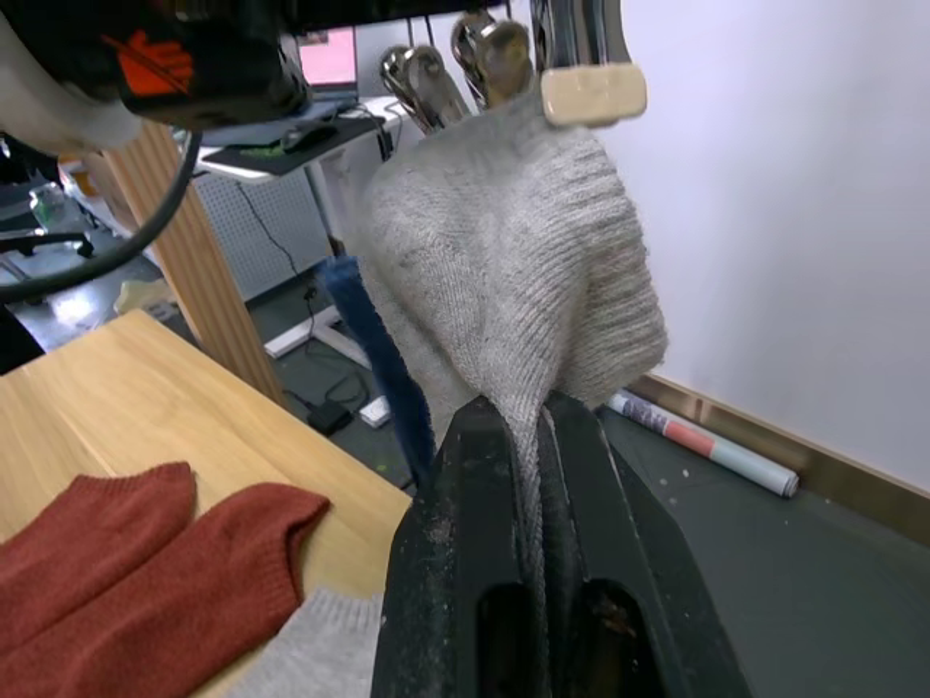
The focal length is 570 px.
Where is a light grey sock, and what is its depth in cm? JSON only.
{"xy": [510, 275], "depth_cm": 9.5}
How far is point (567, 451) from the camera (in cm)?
7.4
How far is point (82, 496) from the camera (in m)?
0.325
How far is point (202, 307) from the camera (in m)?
0.471
